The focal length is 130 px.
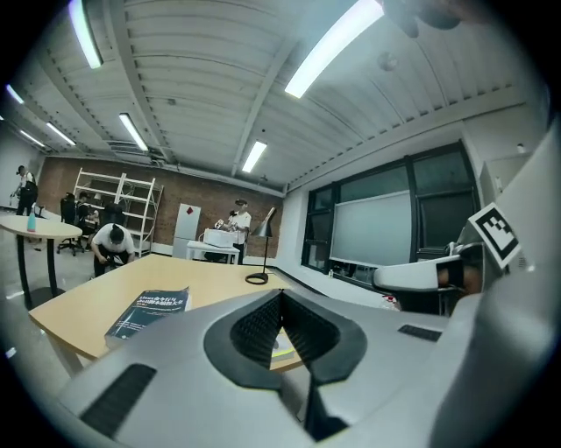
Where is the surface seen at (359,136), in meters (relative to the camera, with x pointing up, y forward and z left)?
(1.450, 1.730, -1.318)

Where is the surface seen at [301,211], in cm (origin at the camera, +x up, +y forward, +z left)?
(36.4, 359.9, -62.9)

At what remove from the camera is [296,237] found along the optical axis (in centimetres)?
351.0

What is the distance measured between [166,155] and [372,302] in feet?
17.223

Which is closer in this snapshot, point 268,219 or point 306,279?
point 268,219

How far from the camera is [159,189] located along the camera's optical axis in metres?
2.892

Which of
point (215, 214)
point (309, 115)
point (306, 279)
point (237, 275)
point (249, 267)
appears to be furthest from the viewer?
point (215, 214)

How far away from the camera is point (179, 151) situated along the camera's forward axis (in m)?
2.708

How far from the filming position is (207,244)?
2.026 metres

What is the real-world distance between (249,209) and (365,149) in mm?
3391

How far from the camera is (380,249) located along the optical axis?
6.014ft

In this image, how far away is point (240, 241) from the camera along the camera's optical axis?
2473mm

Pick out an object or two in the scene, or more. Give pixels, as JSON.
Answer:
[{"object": "blue book", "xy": [148, 312]}]

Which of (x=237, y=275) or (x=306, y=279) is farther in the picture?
(x=306, y=279)

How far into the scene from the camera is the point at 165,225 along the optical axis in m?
3.033

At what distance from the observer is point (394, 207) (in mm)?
1713

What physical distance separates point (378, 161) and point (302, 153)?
1465mm

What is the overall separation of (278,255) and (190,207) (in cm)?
289.1
